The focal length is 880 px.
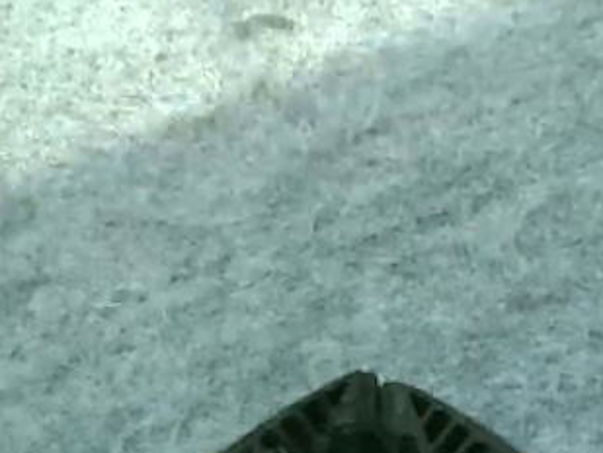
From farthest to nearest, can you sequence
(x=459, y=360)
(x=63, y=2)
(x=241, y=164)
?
(x=63, y=2)
(x=241, y=164)
(x=459, y=360)

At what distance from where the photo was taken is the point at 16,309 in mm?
187

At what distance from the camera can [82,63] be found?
7.82 inches

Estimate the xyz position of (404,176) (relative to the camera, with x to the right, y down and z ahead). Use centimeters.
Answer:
(2.0, -1.0, 17.3)

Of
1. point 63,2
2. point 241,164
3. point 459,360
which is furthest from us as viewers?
point 63,2

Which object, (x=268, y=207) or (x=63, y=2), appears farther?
(x=63, y=2)

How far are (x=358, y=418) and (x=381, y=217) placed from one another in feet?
0.212

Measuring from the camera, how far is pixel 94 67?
19.7cm

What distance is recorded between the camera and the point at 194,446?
0.170 meters

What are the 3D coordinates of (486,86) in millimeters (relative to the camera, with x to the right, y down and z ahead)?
(37, -28, 174)

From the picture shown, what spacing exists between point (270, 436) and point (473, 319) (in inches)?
2.46

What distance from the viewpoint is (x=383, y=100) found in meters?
0.179

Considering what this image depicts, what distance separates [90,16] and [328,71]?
5.5cm

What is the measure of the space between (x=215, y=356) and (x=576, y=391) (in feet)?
0.225

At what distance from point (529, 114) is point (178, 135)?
7.2cm

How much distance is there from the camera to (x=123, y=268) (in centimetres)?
18.3

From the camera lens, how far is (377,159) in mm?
176

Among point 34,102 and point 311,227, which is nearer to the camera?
point 311,227

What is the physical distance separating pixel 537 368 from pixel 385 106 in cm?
6.1

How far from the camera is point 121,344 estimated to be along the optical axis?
0.587ft

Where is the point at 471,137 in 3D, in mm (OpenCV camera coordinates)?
(33, -18, 172)

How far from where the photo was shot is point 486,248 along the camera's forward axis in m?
0.165

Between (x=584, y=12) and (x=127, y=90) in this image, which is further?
(x=127, y=90)
